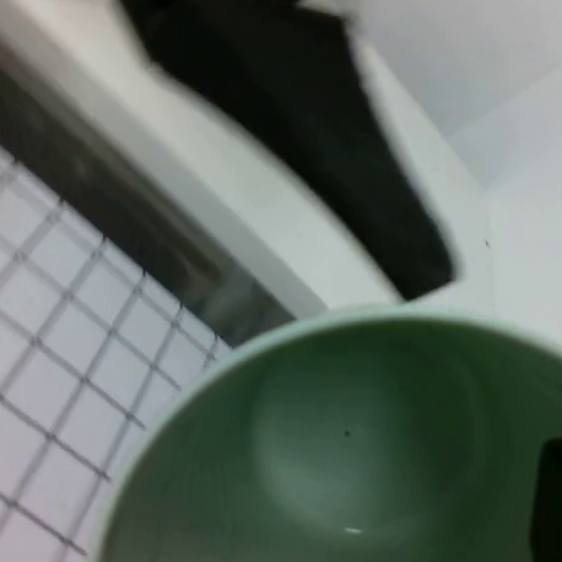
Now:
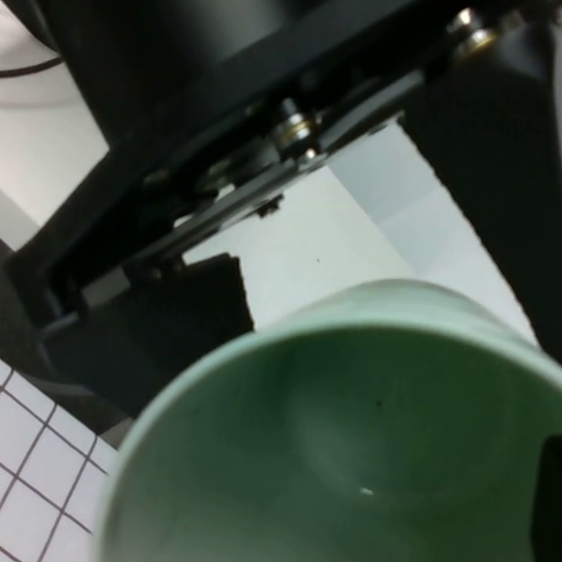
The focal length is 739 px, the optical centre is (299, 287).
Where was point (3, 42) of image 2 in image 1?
out of view
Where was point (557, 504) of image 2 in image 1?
on the gripper
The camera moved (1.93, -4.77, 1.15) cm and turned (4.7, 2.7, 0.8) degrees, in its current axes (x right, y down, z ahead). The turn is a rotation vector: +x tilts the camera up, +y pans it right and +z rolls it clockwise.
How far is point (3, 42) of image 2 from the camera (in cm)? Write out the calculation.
In image 1: out of view, so can't triangulate
Depth by eye ≈ 65.2 cm
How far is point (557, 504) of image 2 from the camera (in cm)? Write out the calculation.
In image 1: it moves with the camera, so can't triangulate
Depth by eye ≈ 10.0 cm
